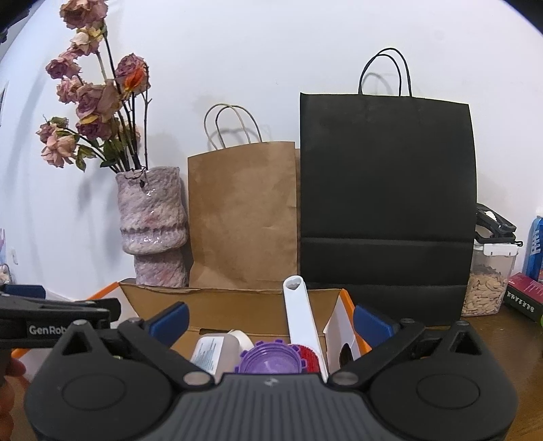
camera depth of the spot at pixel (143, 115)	454 mm
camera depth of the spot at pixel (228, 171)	395 mm
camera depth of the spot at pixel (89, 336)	65 mm
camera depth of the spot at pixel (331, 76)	364 mm
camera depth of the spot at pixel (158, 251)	400 mm
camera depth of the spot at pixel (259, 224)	384 mm
